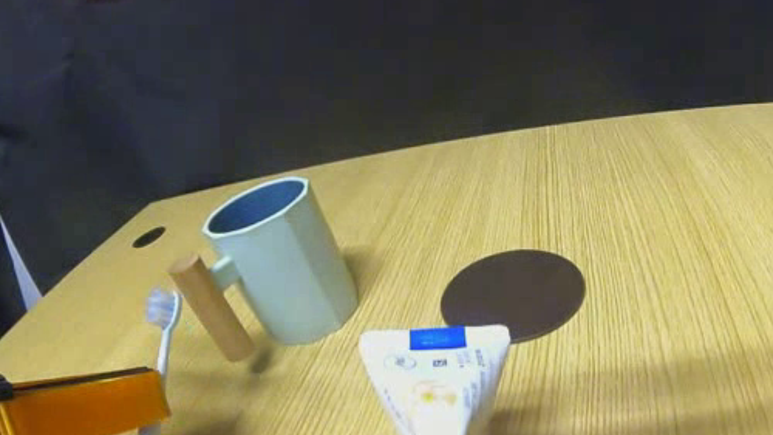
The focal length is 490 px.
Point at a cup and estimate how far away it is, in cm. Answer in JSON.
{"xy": [279, 259], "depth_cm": 27.0}
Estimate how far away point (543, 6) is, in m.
0.394
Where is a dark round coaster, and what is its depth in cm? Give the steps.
Pixel: (514, 293)
Opposite edges: (442, 296), (583, 296)
Size in pixels = 583 - 442 = 141 px
Real size ≈ 8.7 cm
Depth = focal length · real size / size in pixels = 490 · 8.7 / 141 = 30.2 cm
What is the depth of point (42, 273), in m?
0.590
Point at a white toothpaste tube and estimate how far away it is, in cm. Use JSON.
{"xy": [436, 383], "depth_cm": 14.3}
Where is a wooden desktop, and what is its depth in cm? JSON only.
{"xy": [758, 359], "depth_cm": 20.2}
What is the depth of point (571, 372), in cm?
23.4
